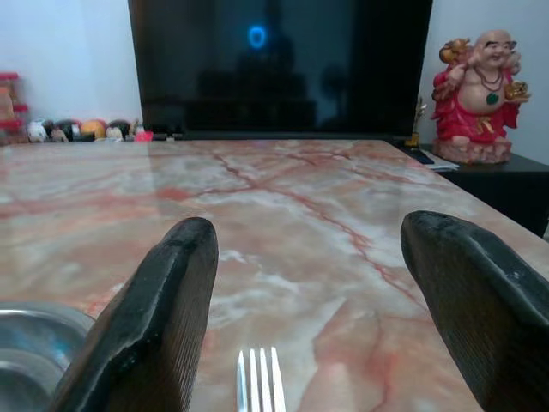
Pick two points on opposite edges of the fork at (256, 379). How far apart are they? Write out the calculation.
Real span ~ 2.5 cm
Edges: (237, 379), (281, 379)
Span in the image = 281 - 237 = 44 px
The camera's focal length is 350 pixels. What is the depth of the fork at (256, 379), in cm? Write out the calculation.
Distance = focal length * real span / span in the image = 350 * 2.5 / 44 = 19.9 cm
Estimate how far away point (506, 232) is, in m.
0.38
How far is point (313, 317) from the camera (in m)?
0.25
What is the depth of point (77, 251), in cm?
33.6
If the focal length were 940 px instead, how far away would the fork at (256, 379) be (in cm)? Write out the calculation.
Distance = focal length * real span / span in the image = 940 * 2.5 / 44 = 53.4 cm
